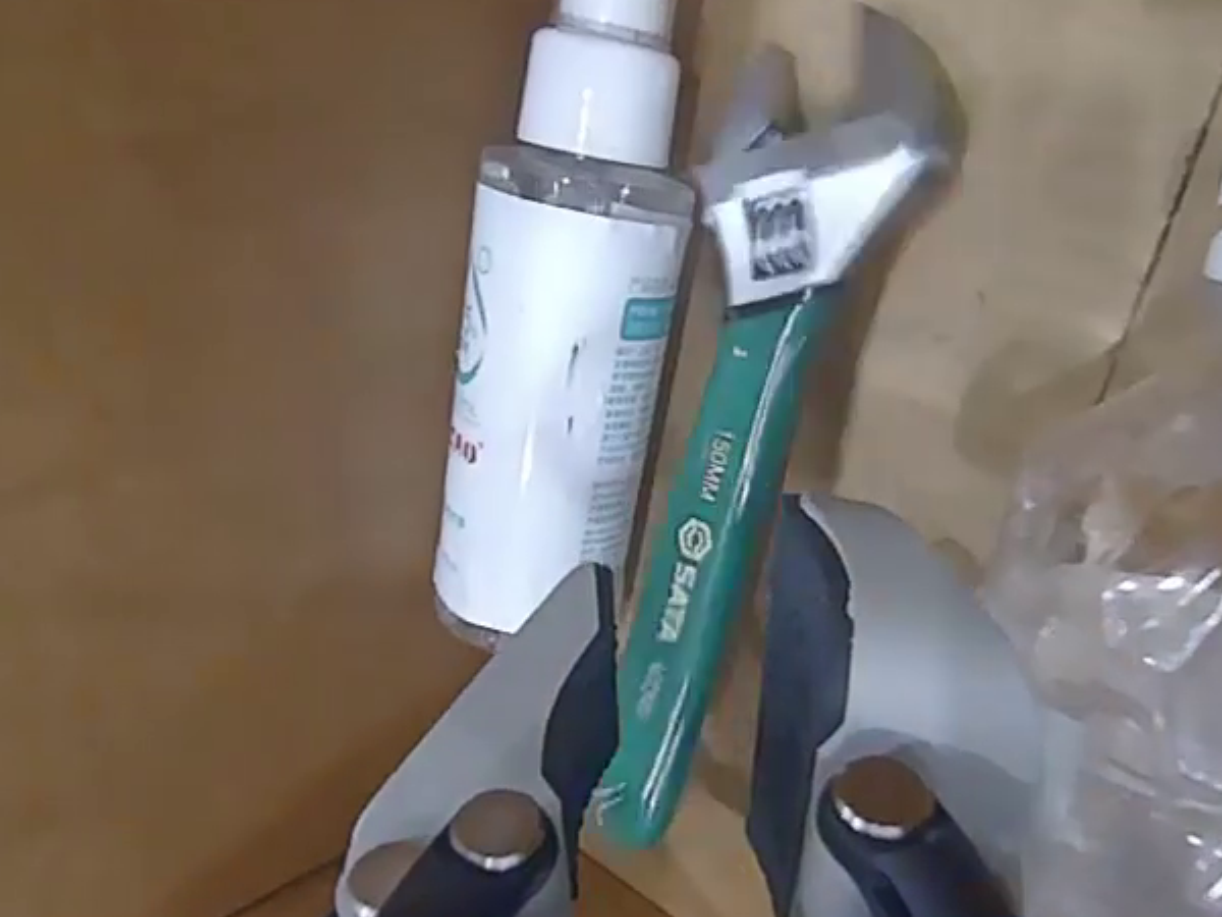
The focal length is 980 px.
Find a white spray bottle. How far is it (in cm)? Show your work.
Position in the image: (575, 214)
Edges: (473, 230), (682, 260)
Apparent size = sqrt((682 - 473)^2 + (260 - 230)^2) = 211 px
Physical size: about 3.7 cm
Depth = focal length * physical size / apparent size = 980 * 3.7 / 211 = 17.2 cm
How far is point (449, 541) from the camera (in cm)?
19.7
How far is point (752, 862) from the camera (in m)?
0.220
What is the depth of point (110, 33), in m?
0.126
